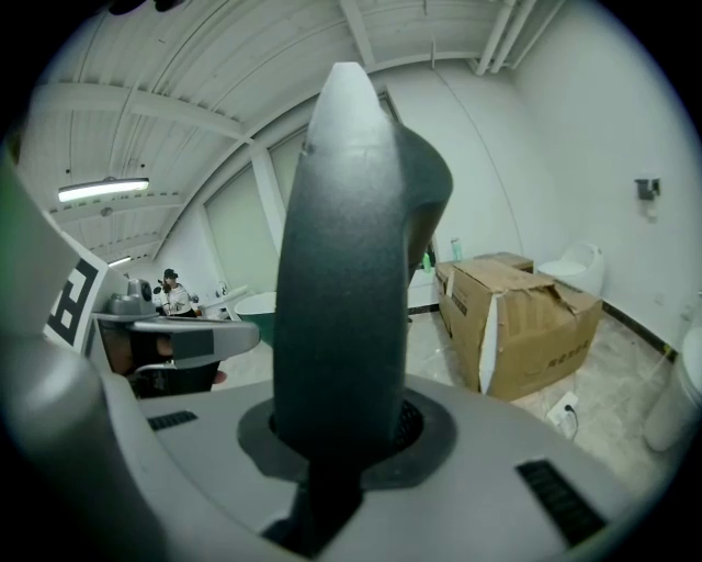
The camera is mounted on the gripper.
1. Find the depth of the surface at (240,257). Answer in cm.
236 cm.
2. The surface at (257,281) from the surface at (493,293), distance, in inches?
108 in.
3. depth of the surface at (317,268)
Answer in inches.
2 in.
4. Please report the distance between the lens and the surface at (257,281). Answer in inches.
94 in.
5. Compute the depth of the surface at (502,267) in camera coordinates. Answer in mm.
686 mm.
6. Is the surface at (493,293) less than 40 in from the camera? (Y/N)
Y.
